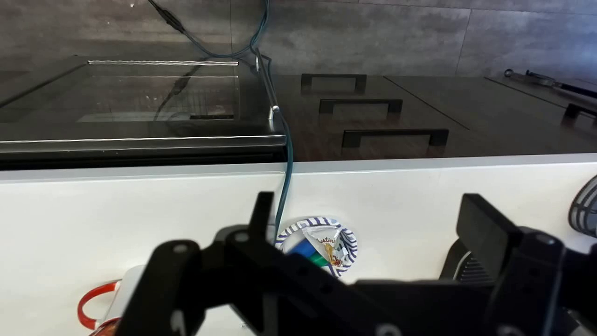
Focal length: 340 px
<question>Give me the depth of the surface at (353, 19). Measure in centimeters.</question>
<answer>127.7cm</answer>
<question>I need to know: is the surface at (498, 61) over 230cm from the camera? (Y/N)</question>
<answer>N</answer>
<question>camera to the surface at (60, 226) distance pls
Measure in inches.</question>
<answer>20.4in</answer>
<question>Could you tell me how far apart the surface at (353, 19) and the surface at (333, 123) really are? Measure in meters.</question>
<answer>0.686m</answer>
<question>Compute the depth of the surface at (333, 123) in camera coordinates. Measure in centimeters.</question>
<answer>77.9cm</answer>
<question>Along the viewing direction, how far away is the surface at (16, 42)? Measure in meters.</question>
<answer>1.167m</answer>
